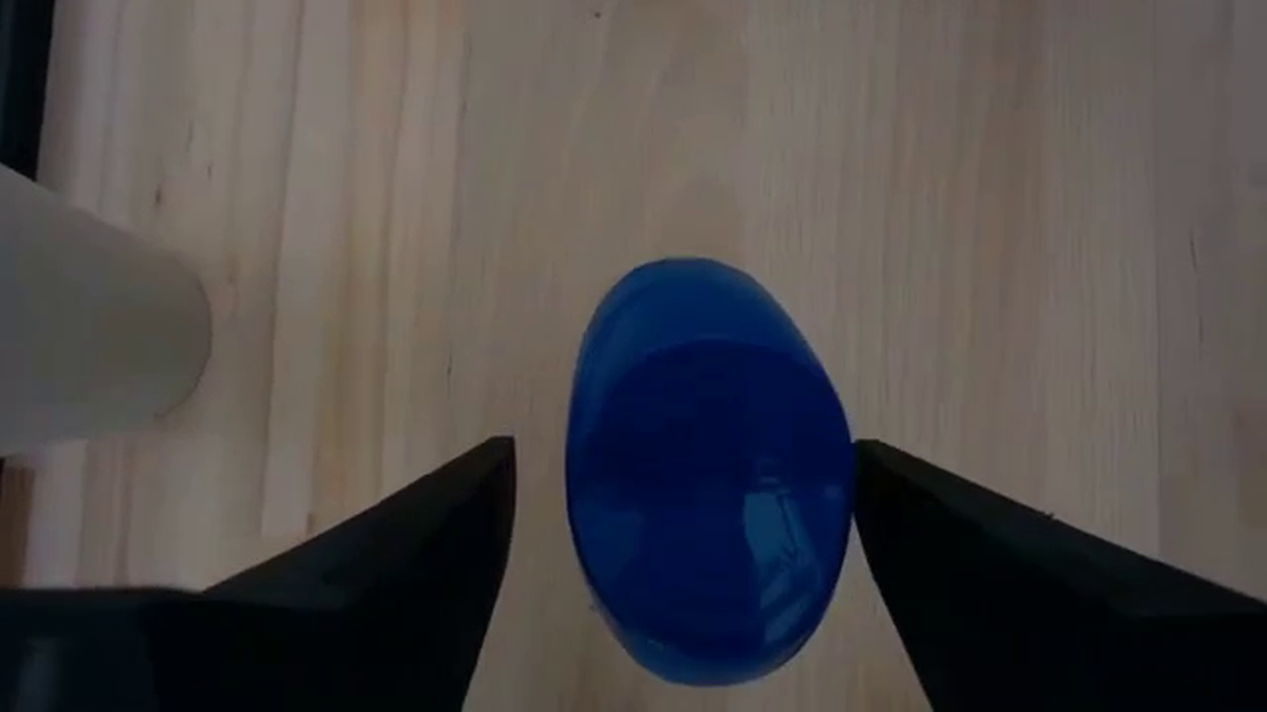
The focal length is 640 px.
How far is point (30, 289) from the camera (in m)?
0.210
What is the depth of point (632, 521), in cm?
8.3
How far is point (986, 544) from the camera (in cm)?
7.4
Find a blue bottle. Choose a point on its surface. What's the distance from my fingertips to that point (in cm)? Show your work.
Where the fingertips would meet: pixel (697, 473), depth ≈ 11.0 cm
Blue bottle: pixel (709, 445), depth ≈ 8.2 cm
Forward = object depth - fingertip depth = 8.2 - 11.0 = -2.8 cm
Right of the fingertips ≈ -0.1 cm
Down from the fingertips ≈ -0.8 cm
Total distance = sqrt(forward^2 + right^2 + down^2) = sqrt((-2.8)^2 + (-0.1)^2 + (-0.8)^2) = 2.9 cm
